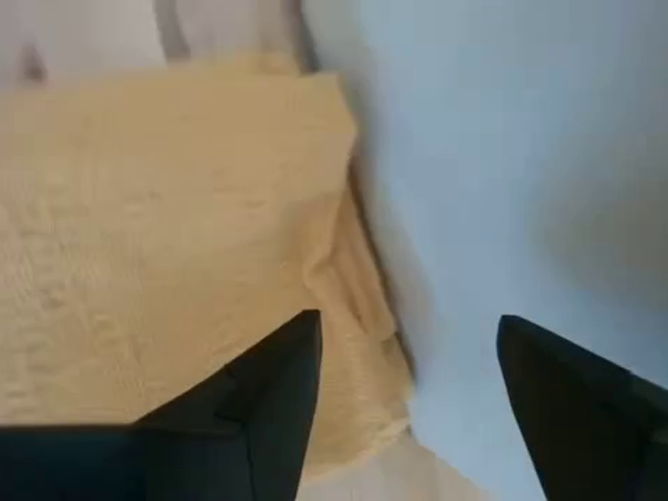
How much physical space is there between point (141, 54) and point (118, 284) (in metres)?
0.102

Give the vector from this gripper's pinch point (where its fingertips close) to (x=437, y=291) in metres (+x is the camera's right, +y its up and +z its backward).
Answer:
(0.021, 0.003, -0.065)

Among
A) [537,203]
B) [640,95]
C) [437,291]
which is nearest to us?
[640,95]

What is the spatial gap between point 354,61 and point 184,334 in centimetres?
13.1

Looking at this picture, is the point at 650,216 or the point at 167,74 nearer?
the point at 650,216

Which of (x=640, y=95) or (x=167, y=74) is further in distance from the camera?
(x=167, y=74)

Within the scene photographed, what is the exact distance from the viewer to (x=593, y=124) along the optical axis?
0.327 feet

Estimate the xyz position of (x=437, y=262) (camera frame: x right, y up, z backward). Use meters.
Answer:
(0.039, -0.004, -0.167)

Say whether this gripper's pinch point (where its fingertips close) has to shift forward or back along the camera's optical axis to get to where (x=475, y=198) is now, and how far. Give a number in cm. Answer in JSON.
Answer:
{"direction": "forward", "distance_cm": 3.2}

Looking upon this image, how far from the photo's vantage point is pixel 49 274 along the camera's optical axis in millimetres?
181

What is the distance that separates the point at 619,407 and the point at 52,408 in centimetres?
19.7

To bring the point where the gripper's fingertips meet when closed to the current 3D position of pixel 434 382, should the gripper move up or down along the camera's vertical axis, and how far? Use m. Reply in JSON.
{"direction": "down", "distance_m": 0.039}

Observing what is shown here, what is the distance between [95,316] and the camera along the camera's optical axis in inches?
7.30

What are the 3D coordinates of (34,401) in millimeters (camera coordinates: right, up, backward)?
(-115, -58, -181)

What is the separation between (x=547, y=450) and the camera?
0.079m

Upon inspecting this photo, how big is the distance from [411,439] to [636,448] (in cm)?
19.0

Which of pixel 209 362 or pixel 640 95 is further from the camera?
pixel 209 362

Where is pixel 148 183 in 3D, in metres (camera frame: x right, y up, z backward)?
(-0.074, 0.027, -0.188)

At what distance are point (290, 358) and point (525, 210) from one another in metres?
0.083

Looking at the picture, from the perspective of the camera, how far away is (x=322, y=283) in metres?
0.197

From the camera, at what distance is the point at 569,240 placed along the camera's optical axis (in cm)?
11.4

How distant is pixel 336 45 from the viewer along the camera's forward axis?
0.614 ft

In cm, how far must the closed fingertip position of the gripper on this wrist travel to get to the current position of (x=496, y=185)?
5.3

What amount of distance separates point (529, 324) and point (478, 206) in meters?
0.055

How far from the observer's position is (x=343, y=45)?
18.3 centimetres

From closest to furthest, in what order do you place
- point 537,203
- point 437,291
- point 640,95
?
1. point 640,95
2. point 537,203
3. point 437,291

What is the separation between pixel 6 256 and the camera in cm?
17.8
